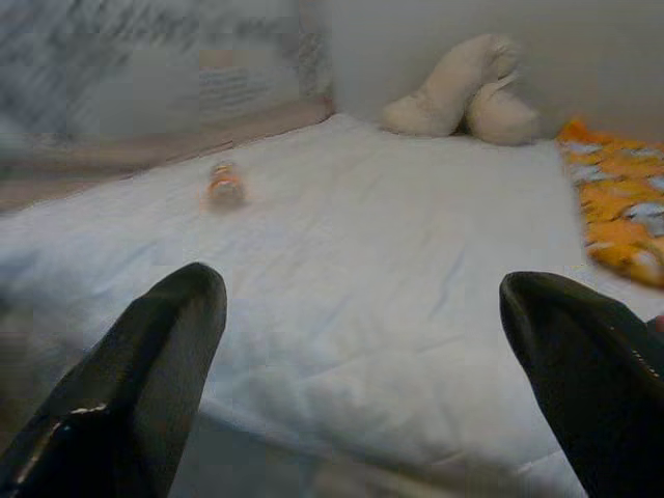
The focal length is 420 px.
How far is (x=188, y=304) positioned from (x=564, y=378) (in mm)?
72

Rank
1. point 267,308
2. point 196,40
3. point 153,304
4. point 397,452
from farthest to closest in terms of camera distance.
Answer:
1. point 196,40
2. point 267,308
3. point 397,452
4. point 153,304

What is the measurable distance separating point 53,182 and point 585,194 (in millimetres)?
993

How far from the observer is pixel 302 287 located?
504mm

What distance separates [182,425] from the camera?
0.245 ft

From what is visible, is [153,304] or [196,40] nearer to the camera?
[153,304]

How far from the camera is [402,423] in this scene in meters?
0.374

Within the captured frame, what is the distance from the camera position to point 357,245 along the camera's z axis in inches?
23.63

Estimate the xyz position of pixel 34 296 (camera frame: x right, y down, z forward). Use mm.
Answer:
(-397, 68, 556)

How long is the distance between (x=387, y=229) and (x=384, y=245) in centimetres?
5.5

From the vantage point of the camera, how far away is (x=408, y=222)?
68.0 centimetres

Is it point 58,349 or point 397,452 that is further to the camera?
point 58,349

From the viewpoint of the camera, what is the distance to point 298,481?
419 millimetres

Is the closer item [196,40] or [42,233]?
[42,233]

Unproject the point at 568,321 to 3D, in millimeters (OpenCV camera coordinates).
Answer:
(42, 14, 76)

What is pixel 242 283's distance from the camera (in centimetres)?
50.9

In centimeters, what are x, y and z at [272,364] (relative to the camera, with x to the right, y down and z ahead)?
(-6.1, 12.0, 42.2)

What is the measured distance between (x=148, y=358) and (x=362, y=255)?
0.516m

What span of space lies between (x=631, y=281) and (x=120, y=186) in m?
0.828

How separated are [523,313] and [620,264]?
566 mm

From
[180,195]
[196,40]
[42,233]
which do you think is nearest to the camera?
[42,233]

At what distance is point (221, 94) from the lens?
109.0 cm

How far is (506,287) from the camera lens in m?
0.101
